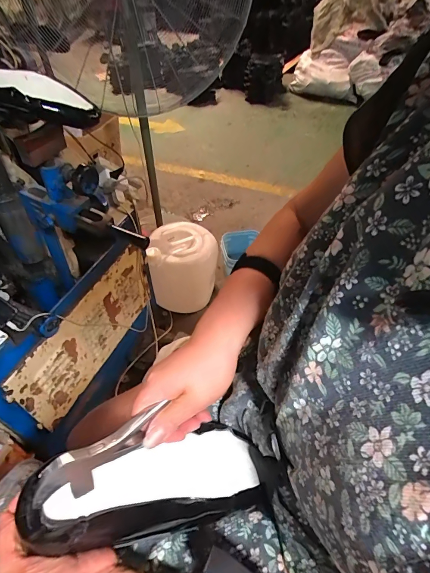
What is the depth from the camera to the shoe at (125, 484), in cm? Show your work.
Edge pixels: (15, 514), (258, 473)
Real size across the line of sight ≈ 24.4 cm
Apparent size = sqrt((258 - 15)^2 + (514 - 473)^2) = 246 px
Focal length ≈ 340 px
Depth = focal length * real size / apparent size = 340 * 24.4 / 246 = 33.7 cm
